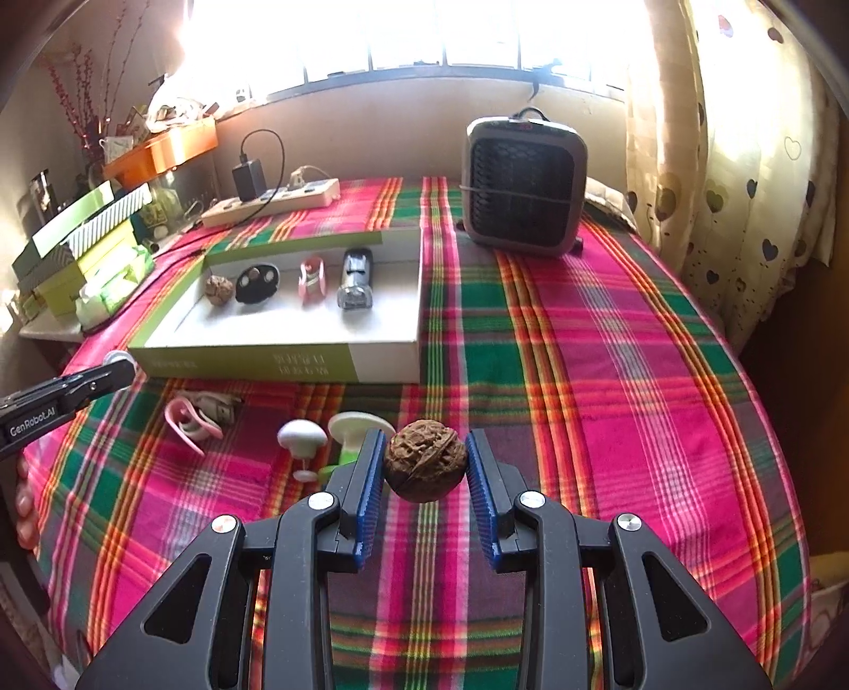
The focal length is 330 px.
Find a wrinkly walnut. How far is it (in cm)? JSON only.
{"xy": [425, 461], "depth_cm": 10.3}
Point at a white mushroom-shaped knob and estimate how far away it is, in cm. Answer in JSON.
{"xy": [301, 440], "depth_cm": 15.2}
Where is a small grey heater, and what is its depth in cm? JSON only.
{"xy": [525, 185], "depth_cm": 25.3}
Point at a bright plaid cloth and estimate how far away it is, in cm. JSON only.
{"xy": [611, 339], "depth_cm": 22.0}
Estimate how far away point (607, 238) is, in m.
0.346
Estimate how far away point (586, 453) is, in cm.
16.0
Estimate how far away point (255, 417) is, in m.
0.187
